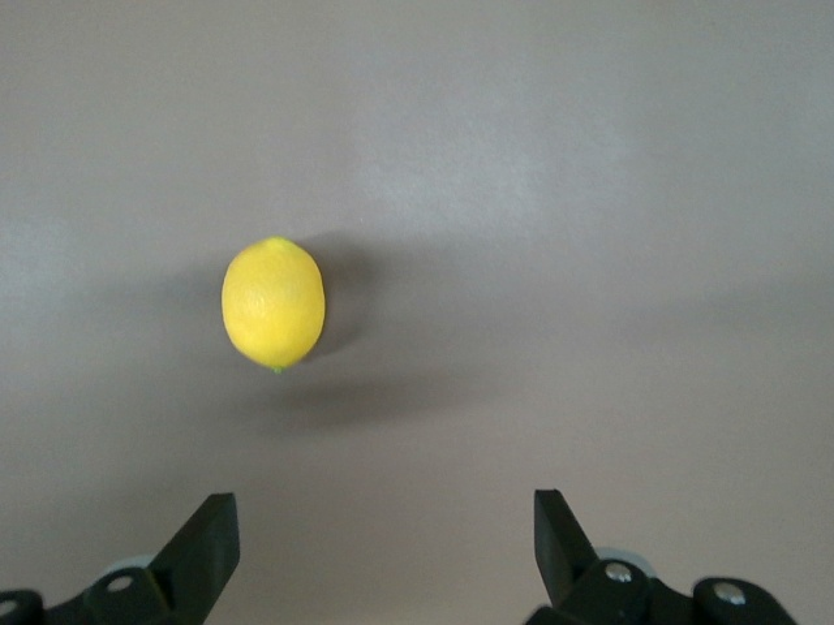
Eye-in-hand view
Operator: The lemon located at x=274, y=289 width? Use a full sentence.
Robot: The real-world width of the lemon located at x=274, y=289 is close to 6.3 centimeters.
